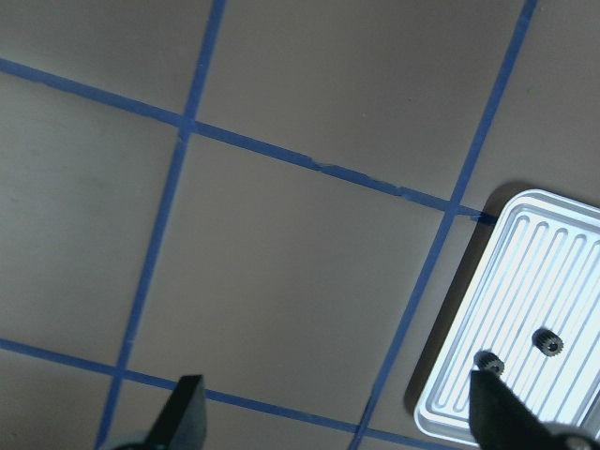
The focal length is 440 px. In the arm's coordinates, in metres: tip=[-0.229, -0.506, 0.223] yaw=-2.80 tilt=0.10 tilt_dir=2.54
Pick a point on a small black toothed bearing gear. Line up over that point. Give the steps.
Small black toothed bearing gear: pixel (547, 341)
Spot straight below the gripper: (300, 240)
Gap right in the image ≈ 0.234 m
Gap up in the image ≈ -0.107 m
Image right, in the arm's axes = (cos(yaw), sin(yaw)) = (cos(-2.80), sin(-2.80)) = (-0.942, -0.335)
Image up, in the arm's axes = (-sin(yaw), cos(yaw)) = (0.335, -0.942)
Move = gap right * image right + gap up * image up = 0.234 * (-0.942, -0.335) + (-0.107) * (0.335, -0.942) = (-0.256, 0.022) m
Goal = tip + move = (-0.229, -0.506) + (-0.256, 0.022) = (-0.485, -0.484) m
Length of the move = sqrt((-0.256)^2 + 0.022^2) = 0.257 m
Lined up to begin with (within 0.02 m)? 0.257 >= 0.02, so no
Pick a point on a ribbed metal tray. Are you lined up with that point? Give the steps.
Ribbed metal tray: pixel (536, 278)
Spot straight below the gripper: (300, 240)
Gap right in the image ≈ 0.222 m
Gap up in the image ≈ -0.046 m
Image right, in the arm's axes = (cos(yaw), sin(yaw)) = (cos(-2.80), sin(-2.80)) = (-0.942, -0.335)
Image up, in the arm's axes = (-sin(yaw), cos(yaw)) = (0.335, -0.942)
Move = gap right * image right + gap up * image up = 0.222 * (-0.942, -0.335) + (-0.046) * (0.335, -0.942) = (-0.225, -0.031) m
Goal = tip + move = (-0.229, -0.506) + (-0.225, -0.031) = (-0.454, -0.537) m
Length of the move = sqrt((-0.225)^2 + (-0.031)^2) = 0.227 m
Lined up (within 0.02 m)? 0.227 >= 0.02, so no
